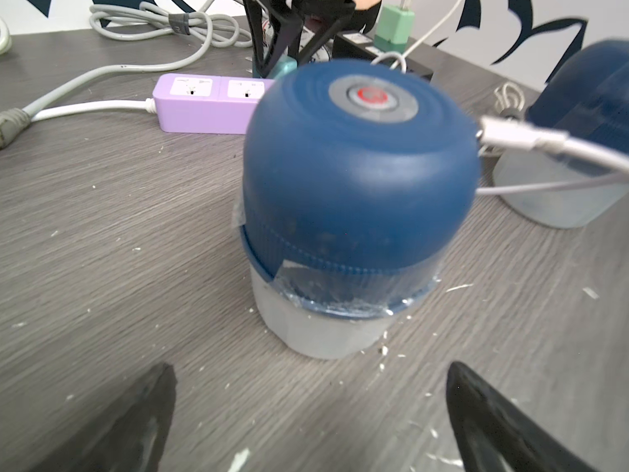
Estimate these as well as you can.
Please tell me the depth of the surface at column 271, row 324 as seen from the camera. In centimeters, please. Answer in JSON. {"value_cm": 14.3}
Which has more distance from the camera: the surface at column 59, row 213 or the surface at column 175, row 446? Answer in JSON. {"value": "surface at column 59, row 213"}
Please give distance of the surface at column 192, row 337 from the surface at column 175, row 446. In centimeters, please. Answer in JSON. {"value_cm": 4.3}
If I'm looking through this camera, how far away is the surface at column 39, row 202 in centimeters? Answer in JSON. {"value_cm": 18.2}
